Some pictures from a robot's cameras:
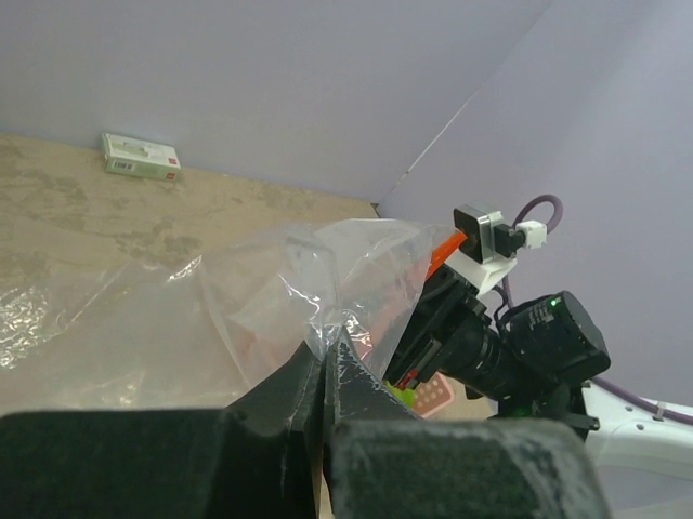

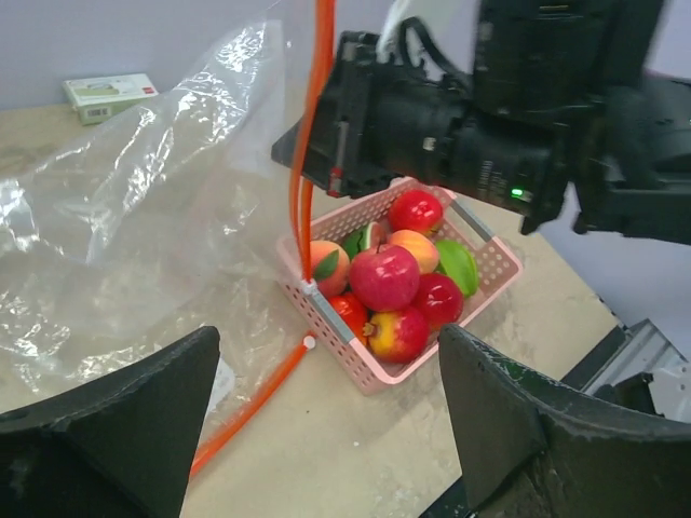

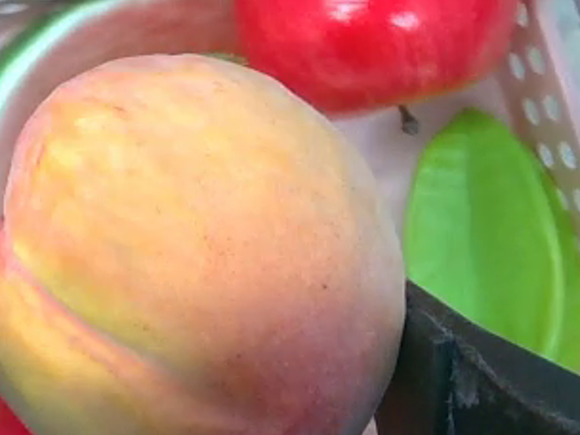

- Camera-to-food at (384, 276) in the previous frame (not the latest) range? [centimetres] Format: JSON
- {"answer_cm": 45.2}
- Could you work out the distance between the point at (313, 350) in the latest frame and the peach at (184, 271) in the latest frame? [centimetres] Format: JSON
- {"answer_cm": 2.1}
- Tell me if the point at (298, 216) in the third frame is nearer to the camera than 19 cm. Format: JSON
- {"answer": true}
